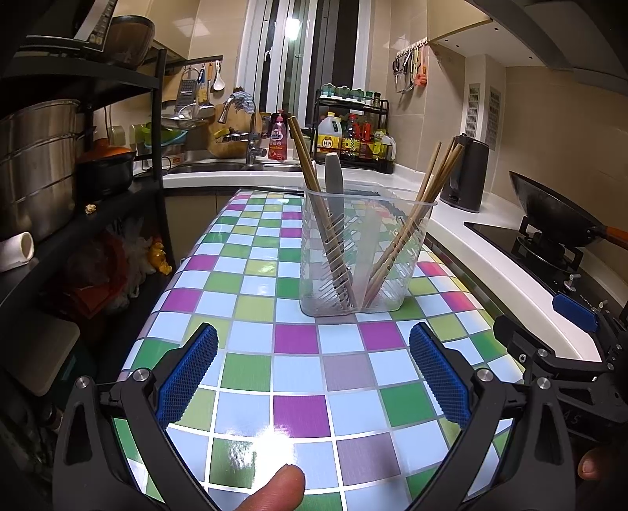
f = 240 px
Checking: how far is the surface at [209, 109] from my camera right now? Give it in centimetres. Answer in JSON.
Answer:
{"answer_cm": 103.1}
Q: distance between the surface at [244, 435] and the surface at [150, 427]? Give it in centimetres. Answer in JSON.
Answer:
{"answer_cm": 14.8}
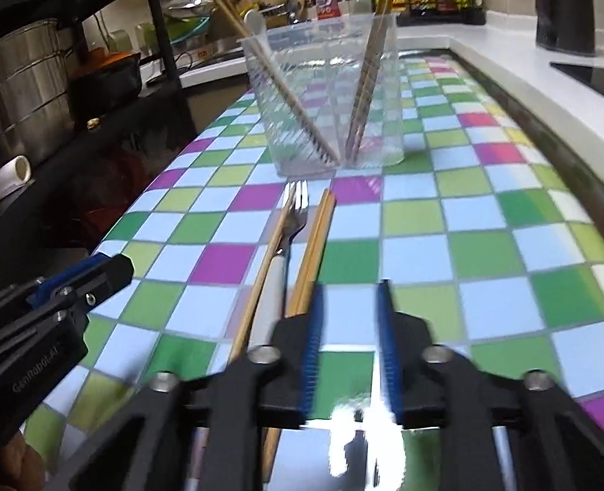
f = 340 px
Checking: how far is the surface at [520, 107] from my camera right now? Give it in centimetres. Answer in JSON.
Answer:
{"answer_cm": 38.3}
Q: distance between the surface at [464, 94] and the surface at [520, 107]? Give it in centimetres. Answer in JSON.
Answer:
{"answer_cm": 9.3}
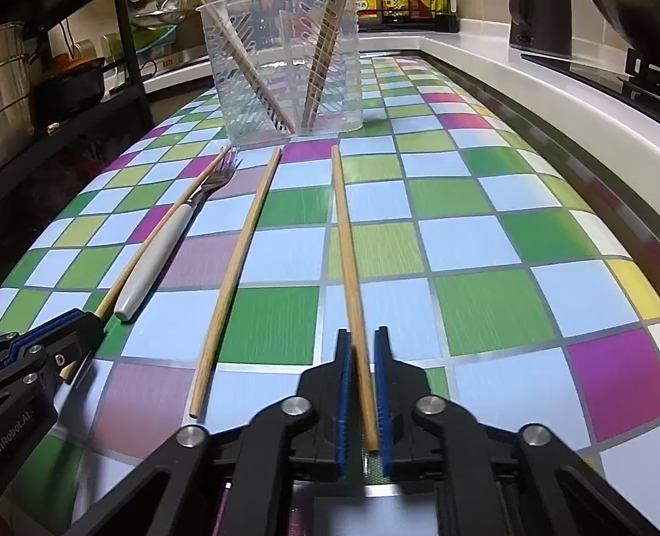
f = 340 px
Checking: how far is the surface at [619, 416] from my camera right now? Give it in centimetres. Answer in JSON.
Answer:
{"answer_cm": 8.3}
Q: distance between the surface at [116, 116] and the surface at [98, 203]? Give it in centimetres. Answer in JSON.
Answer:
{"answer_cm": 83.4}
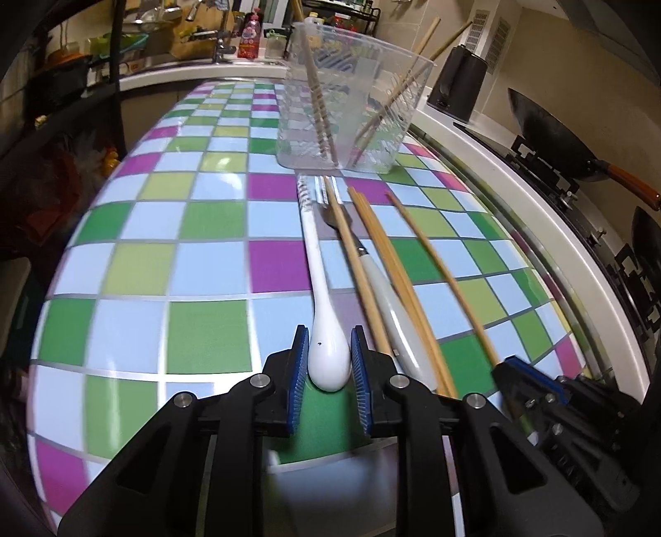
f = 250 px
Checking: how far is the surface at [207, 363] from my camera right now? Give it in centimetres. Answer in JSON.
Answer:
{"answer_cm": 10.9}
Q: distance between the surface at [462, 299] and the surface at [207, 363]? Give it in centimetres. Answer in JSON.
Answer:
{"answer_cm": 17.8}
